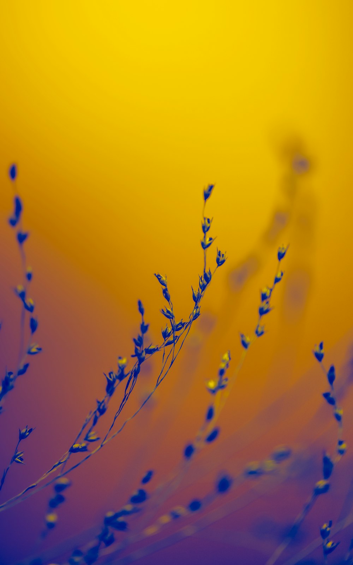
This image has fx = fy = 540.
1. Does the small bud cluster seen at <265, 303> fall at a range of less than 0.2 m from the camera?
yes
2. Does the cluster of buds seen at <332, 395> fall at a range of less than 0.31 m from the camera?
yes
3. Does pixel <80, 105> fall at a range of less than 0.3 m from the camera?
yes
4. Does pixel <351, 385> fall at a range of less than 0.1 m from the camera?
no
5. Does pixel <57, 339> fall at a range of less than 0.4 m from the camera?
yes
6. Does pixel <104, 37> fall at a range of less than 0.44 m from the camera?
yes
